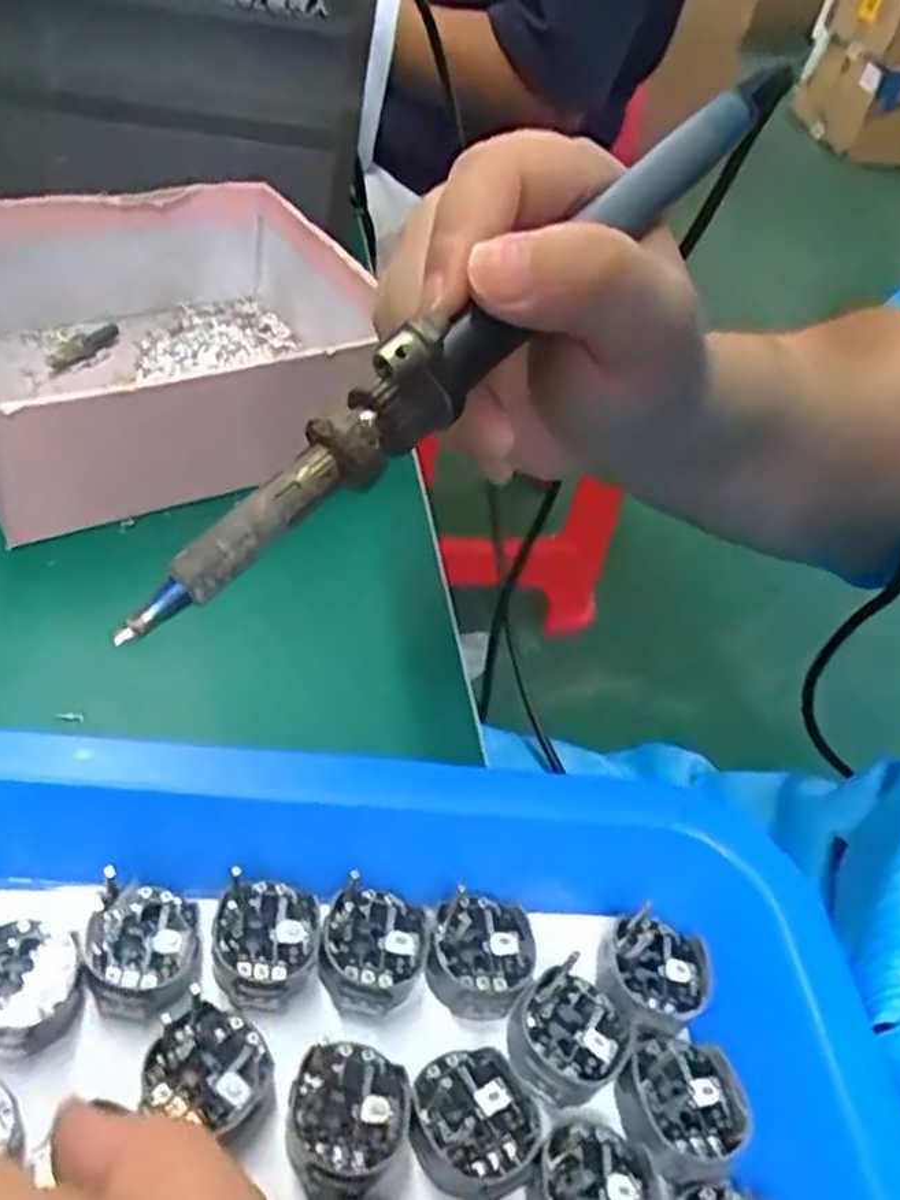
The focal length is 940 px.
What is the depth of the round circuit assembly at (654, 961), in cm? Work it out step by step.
Edge pixels: (603, 940), (707, 1002)
Real size across the view: about 3.0 cm
Size in the image = sqrt((707 - 603)^2 + (1002 - 940)^2) = 121 px
Distance from the camera = focal length * real size / size in the image = 940 * 3.0 / 121 = 23.3 cm
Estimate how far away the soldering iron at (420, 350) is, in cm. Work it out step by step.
Edge pixels: (178, 613), (725, 92)
Real size across the view: about 17.6 cm
Size in the image = sqrt((725 - 178)^2 + (613 - 92)^2) = 755 px
Distance from the camera = focal length * real size / size in the image = 940 * 17.6 / 755 = 21.9 cm
